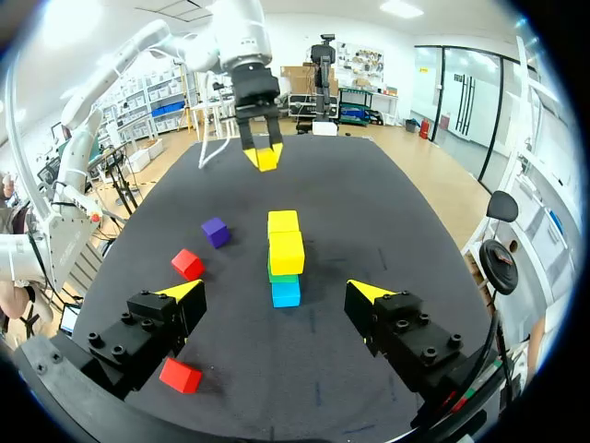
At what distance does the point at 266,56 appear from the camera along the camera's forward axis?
0.844 feet

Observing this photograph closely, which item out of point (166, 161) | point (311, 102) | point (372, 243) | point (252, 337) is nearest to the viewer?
point (252, 337)

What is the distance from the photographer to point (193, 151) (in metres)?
0.597

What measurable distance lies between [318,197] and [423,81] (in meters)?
4.821

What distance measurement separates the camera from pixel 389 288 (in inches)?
8.67

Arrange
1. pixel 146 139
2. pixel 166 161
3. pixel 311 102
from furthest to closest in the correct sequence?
pixel 146 139
pixel 311 102
pixel 166 161

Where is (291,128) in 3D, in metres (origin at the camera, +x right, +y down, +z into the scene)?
(0.148, -1.451, 3.048)

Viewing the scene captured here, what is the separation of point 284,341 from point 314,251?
0.137 m

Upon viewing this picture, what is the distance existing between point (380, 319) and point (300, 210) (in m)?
0.290

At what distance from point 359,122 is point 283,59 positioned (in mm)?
1978

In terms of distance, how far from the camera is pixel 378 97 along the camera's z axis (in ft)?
11.000

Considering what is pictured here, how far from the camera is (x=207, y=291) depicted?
9.06 inches

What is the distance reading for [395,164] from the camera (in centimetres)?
48.7

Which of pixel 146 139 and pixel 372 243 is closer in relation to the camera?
pixel 372 243

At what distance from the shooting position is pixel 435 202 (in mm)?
1504

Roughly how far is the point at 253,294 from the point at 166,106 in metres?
4.663

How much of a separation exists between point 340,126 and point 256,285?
3.627 meters

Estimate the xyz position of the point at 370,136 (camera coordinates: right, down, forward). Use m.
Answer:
(1.469, -1.335, 2.865)

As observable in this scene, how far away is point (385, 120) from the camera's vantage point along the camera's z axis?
349.8 cm

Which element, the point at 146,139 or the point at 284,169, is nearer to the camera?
the point at 284,169

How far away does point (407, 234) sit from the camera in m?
0.290

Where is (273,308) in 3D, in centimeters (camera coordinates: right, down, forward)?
(-1.1, 11.1, 21.3)

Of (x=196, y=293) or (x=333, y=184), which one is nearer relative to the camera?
(x=196, y=293)
